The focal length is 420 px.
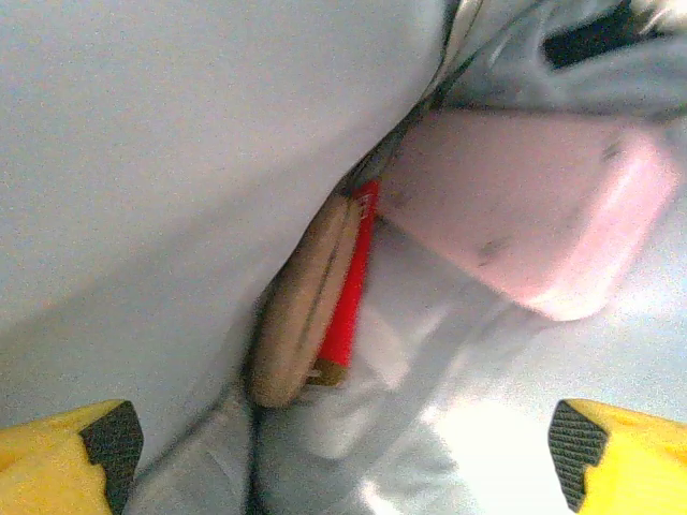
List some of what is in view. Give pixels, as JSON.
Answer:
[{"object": "pink case", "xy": [526, 204]}]

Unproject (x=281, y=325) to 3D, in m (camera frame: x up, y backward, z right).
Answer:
(-0.044, -0.294, -0.043)

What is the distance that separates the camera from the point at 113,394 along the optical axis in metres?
0.176

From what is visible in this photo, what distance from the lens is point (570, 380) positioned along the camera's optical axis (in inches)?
10.07

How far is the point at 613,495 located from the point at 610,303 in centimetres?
21.3

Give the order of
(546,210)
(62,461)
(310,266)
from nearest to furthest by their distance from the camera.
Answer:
(62,461)
(546,210)
(310,266)

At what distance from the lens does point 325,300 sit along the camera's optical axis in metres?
0.300

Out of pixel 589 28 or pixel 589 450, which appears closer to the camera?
pixel 589 450

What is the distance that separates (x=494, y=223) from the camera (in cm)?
25.0

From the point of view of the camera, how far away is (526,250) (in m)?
0.233

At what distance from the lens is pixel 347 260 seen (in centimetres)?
31.0

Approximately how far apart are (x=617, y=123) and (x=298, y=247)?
0.668ft

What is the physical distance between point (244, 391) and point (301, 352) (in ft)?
0.180

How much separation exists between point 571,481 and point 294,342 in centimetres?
22.2

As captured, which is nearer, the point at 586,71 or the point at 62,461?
the point at 62,461

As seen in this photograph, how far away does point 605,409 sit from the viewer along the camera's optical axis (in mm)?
83

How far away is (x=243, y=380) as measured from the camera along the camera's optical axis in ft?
1.020

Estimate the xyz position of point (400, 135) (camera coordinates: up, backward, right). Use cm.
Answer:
(9.9, -33.1, 4.5)
